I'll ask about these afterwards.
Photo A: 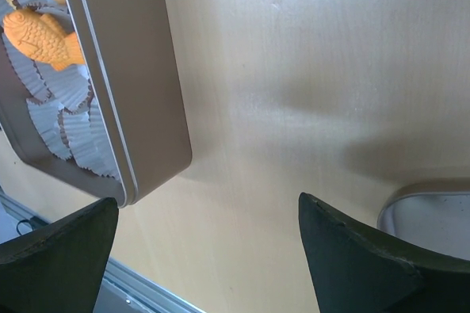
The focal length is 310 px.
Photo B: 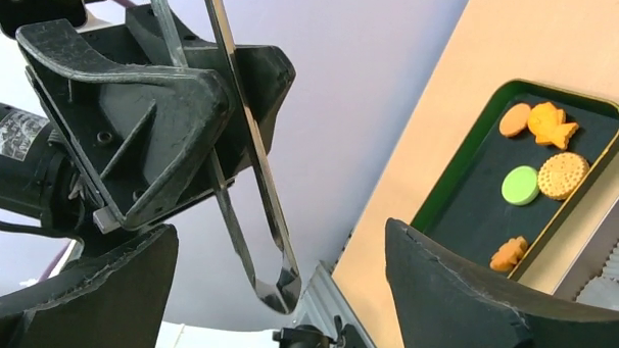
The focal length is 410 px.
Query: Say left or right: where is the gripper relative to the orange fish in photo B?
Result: Left
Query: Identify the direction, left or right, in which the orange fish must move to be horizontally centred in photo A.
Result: Right
